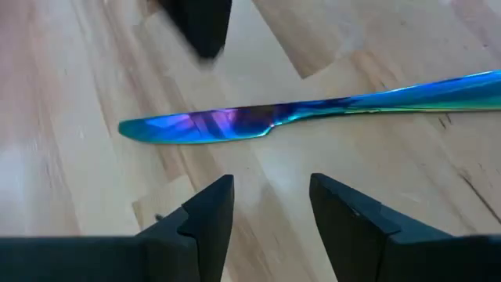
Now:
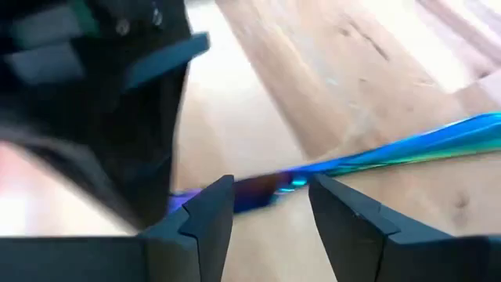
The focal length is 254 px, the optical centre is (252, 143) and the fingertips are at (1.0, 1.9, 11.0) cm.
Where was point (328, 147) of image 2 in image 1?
[320, 66]
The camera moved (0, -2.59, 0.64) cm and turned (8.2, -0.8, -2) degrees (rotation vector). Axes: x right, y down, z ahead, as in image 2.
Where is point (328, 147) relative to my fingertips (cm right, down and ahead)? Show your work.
In image 1: (320, 66)
Lens distortion: small
Without the rotation = (320, 66) rotated by (-8.2, 0.8, 2) degrees = (324, 106)
Disparity in y = 106 − 147 = -41 px
Pixels from centre = 106 − 143 = -37 px
Depth = (focal length × move down − pixels from centre × move ahead) / disparity = (254 × (-2.59) − (-37) × 0.64) / (-41) = (-657.86 − (-23.68)) / (-41) = -634.18 / (-41) = 15.5 cm
Right of the camera = (x − centre x) × depth / focal length = (328 − 252) × 15.5 / 254 = 4.6 cm
Down from the camera = (y − centre y) × depth / focal length = (147 − 143) × 15.5 / 254 = 0.2 cm
From the fingertips = (right, down, depth) − fingertips = (4.6, 0.2, 15.5) − (1.0, 1.9, 11.0) = (3.6, -1.7, 4.5) cm
Between the fingers? no
